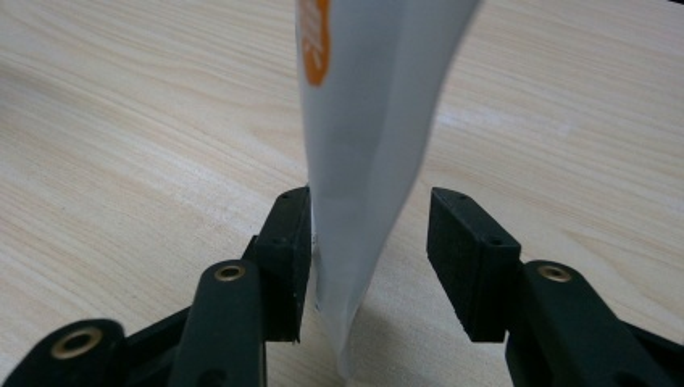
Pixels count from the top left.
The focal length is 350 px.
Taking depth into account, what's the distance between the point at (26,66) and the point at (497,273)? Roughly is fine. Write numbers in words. Twenty-six centimetres
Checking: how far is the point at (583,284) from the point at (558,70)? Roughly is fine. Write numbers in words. Twenty-three centimetres
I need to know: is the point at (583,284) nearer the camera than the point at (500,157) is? Yes
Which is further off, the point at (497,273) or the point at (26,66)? The point at (26,66)
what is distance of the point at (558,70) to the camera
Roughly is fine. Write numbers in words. Twenty-four centimetres
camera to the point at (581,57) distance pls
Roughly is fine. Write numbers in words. Twenty-six centimetres
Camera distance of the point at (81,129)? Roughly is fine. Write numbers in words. Seventeen centimetres
